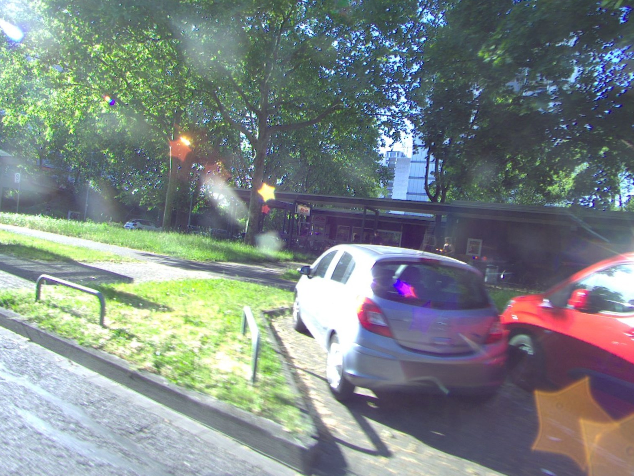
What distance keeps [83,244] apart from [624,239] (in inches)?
925

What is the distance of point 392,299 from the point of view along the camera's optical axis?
145 inches

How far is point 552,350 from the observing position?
14.8 feet

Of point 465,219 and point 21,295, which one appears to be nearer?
point 21,295

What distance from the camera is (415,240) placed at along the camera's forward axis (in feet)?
116

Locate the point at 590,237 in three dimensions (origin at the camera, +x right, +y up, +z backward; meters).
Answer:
(13.17, 0.01, -19.78)

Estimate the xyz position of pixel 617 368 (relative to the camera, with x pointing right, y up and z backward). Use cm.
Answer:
(278, -116, -377)

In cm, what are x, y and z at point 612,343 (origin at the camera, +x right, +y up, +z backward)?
(278, -96, -385)

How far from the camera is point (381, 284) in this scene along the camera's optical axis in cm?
379

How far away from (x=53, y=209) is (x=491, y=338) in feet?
182

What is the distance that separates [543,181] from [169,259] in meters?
14.3

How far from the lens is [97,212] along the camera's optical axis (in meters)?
51.6

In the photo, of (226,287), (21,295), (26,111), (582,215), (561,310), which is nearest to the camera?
(561,310)

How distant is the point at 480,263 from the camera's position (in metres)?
22.0

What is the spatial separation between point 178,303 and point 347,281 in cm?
287

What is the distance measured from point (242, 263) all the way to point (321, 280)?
34.7ft

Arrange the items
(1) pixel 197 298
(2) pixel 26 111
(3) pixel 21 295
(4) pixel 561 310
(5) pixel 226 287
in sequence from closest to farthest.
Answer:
(4) pixel 561 310
(3) pixel 21 295
(1) pixel 197 298
(5) pixel 226 287
(2) pixel 26 111

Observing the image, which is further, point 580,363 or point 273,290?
point 273,290

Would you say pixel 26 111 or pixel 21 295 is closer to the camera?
pixel 21 295

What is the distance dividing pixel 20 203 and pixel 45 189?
4.42 metres

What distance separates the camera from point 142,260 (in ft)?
41.7

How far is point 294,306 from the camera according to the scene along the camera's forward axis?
21.8 feet

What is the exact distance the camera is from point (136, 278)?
30.0ft
